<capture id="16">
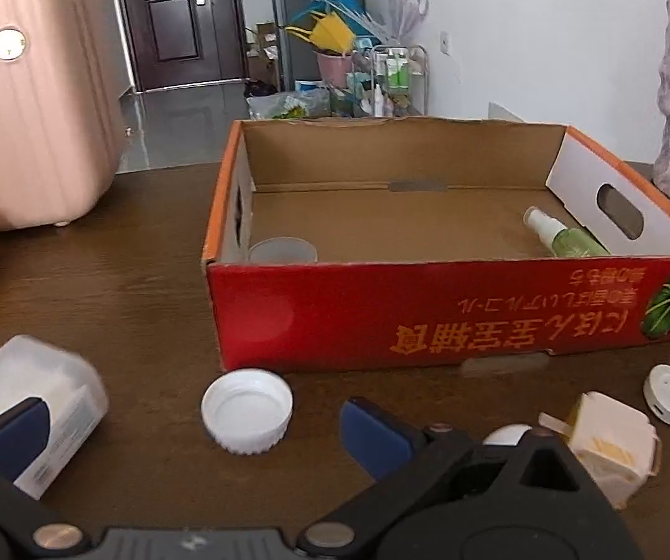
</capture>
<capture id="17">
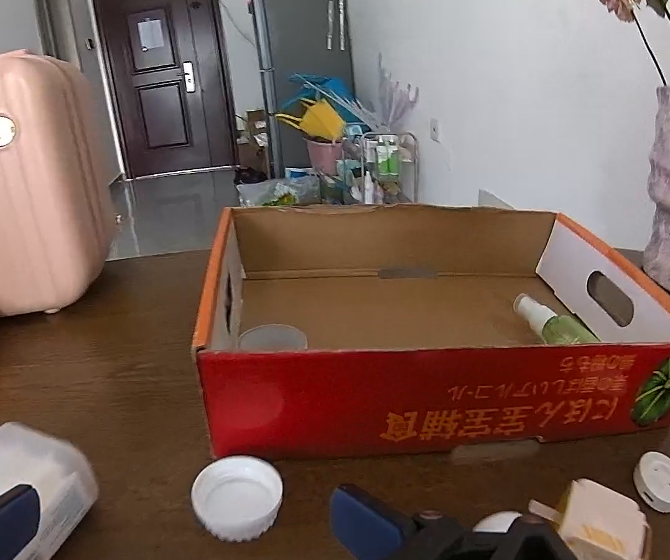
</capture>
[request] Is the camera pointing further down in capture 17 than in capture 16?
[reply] no
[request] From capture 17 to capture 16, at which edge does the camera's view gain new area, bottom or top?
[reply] bottom
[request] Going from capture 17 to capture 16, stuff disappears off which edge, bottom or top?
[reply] top
